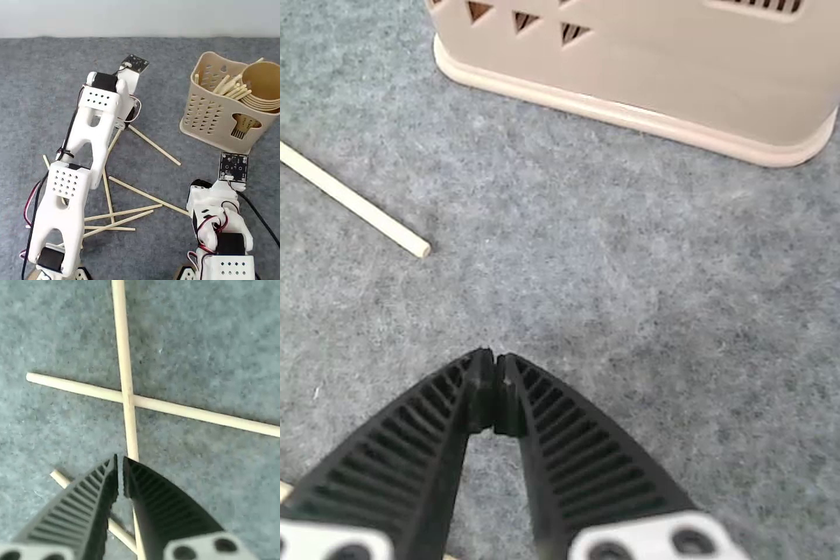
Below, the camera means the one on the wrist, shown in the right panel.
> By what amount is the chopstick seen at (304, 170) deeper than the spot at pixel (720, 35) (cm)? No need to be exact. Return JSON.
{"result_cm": 5}
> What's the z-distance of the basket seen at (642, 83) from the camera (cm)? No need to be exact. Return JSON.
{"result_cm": 17}
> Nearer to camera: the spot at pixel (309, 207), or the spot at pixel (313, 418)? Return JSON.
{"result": "spot at pixel (313, 418)"}
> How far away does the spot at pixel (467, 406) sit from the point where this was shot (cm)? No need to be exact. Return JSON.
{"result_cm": 11}
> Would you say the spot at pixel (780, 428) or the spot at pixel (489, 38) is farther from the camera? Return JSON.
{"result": "spot at pixel (489, 38)"}
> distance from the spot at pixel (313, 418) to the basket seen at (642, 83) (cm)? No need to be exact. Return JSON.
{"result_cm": 15}
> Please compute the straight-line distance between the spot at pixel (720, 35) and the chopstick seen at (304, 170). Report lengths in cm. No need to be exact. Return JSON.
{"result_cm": 14}
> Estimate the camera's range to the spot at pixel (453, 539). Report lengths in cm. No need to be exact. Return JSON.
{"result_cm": 14}
